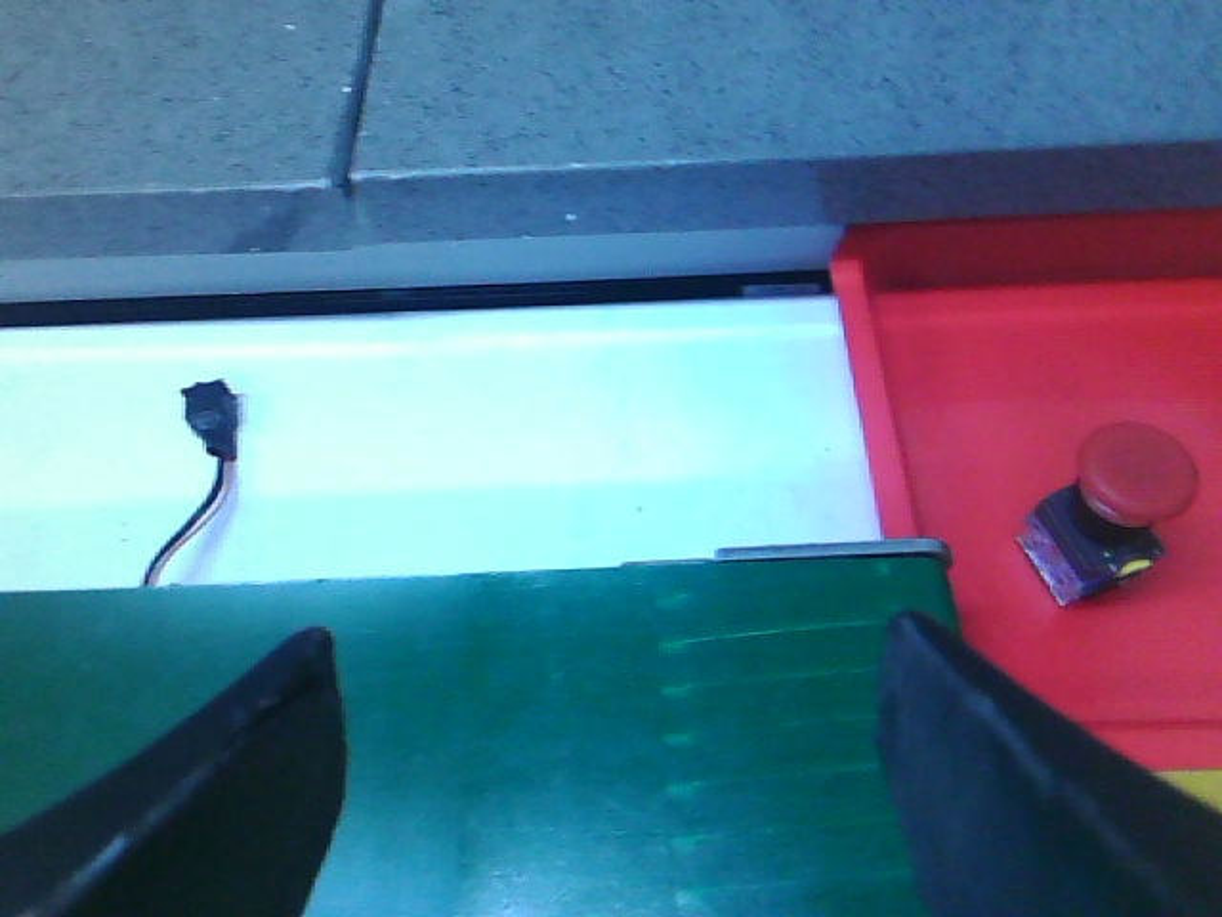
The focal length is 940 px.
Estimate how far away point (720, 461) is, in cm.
42.2
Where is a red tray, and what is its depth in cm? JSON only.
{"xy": [1007, 335], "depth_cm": 44.6}
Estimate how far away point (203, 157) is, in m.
0.40
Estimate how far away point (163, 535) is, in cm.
41.7
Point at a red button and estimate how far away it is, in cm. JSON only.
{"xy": [1138, 476], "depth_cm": 31.9}
